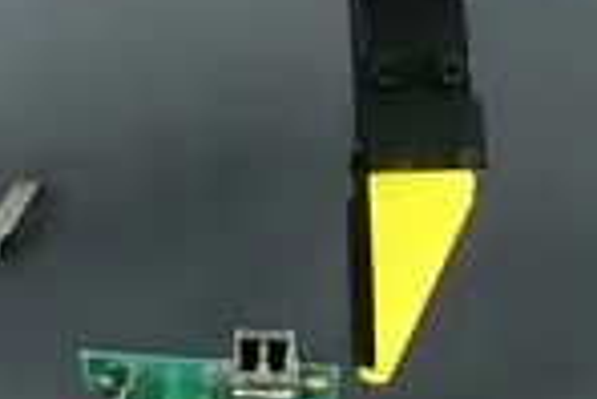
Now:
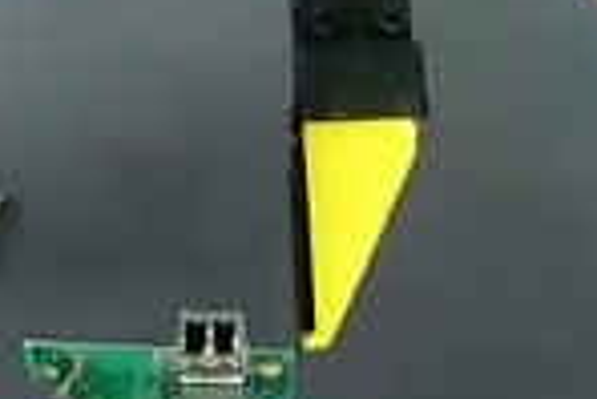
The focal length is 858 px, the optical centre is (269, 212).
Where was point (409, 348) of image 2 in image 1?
[440, 346]
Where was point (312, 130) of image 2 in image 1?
[377, 180]
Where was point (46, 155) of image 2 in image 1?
[85, 145]
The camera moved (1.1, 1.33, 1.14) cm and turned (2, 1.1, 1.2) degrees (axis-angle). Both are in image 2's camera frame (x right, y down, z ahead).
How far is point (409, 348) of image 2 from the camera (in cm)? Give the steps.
Same point in image 1: (440, 346)
Lens distortion: small
Without the rotation = (440, 346) rotated by (-2, -1.1, -1.2) degrees = (427, 373)
Parallax in y = 373 - 348 = 25 px
Pixels from centre = 373 - 212 = 161 px
Depth = (focal length · move down - pixels from centre · move ahead) / parallax = (858 · 1.33 - 161 · 1.14) / 25 = (1141.14 - 183.54) / 25 = 957.6 / 25 = 38.3 cm
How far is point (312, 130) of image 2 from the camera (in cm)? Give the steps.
Same point in image 1: (377, 180)
Lens distortion: small
Without the rotation = (377, 180) rotated by (-2, -1.1, -1.2) degrees = (360, 208)
Parallax in y = 208 - 130 = 78 px
Pixels from centre = 208 - 212 = -4 px
Depth = (focal length · move down - pixels from centre · move ahead) / parallax = (858 · 1.33 - (-4) · 1.14) / 78 = (1141.14 - (-4.56)) / 78 = 1145.7 / 78 = 14.7 cm
